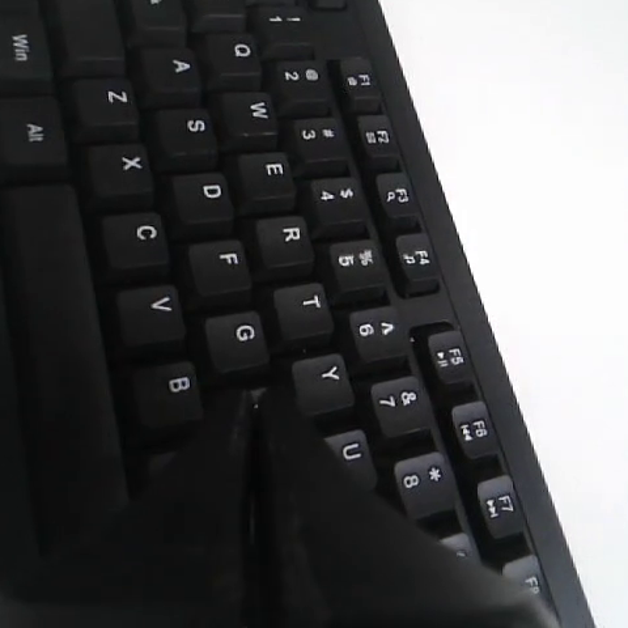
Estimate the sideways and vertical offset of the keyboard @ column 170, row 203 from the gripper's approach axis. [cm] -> left by 2.0 centimetres / up by 3.7 centimetres
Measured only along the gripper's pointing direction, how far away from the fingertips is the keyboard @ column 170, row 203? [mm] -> 59 millimetres
